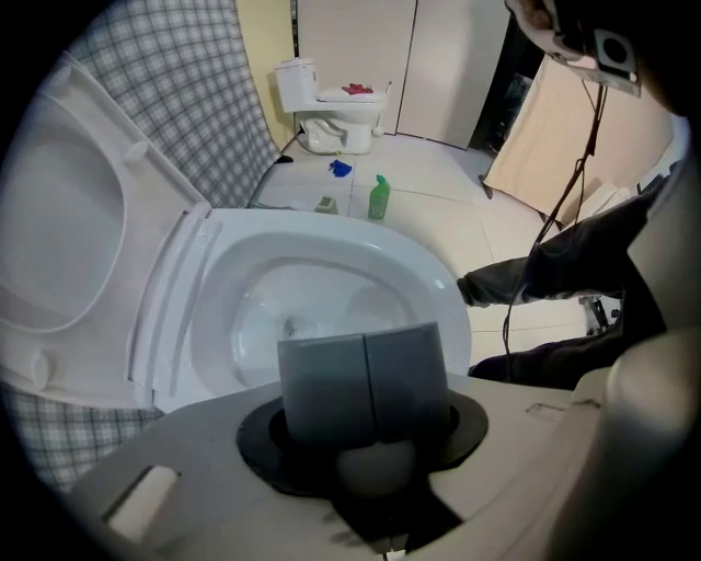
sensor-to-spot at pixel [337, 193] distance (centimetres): 84.0
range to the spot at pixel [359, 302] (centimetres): 36.7
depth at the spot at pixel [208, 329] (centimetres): 21.5
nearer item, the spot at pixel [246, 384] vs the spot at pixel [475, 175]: spot at pixel [246, 384]
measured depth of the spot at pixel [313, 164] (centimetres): 94.6
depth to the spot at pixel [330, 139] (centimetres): 95.8
